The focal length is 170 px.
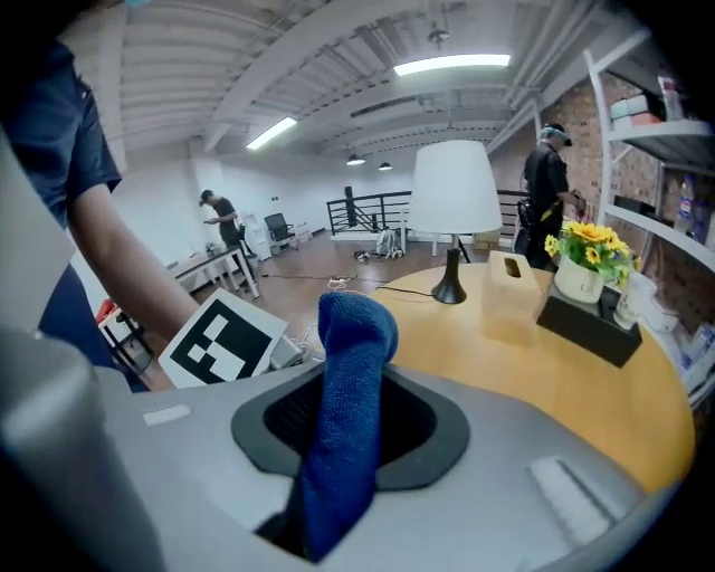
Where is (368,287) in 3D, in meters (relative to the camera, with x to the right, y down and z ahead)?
(0.154, 0.074, 1.898)

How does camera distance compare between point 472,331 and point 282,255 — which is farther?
point 282,255

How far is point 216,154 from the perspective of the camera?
8.022ft

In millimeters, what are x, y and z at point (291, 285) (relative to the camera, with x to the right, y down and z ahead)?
(-894, 62, 2308)

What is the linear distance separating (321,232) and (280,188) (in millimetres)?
1606

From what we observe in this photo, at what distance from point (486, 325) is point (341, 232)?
3827 mm

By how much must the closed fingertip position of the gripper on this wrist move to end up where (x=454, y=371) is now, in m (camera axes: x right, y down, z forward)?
(0.178, 0.102, 0.139)

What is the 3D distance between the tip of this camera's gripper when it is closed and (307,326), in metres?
1.52

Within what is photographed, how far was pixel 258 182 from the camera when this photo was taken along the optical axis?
328.5 centimetres

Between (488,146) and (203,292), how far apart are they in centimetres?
702.1

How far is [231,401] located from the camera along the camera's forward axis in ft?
0.16

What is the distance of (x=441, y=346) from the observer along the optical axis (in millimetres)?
297

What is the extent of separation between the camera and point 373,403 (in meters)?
0.07

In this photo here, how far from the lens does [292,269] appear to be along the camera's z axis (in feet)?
9.24

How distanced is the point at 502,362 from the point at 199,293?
3.92 m

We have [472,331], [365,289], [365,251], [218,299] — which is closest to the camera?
[218,299]

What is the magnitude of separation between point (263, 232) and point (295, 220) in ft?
3.13

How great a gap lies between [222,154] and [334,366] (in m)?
4.65

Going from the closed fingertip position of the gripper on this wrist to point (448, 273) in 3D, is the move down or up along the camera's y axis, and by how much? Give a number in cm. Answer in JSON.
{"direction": "up", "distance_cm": 7.3}

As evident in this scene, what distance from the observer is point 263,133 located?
2.11 metres

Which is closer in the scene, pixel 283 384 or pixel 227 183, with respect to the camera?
pixel 283 384

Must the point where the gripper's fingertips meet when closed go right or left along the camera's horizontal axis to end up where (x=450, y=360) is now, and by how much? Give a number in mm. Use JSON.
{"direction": "right", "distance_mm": 182}

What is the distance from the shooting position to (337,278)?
2227mm

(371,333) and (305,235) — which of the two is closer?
(371,333)

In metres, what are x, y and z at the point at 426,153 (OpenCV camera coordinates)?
(0.134, -0.239, 0.259)

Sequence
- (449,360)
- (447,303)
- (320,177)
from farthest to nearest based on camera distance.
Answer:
1. (320,177)
2. (447,303)
3. (449,360)

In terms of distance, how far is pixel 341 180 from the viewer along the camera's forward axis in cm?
476.8
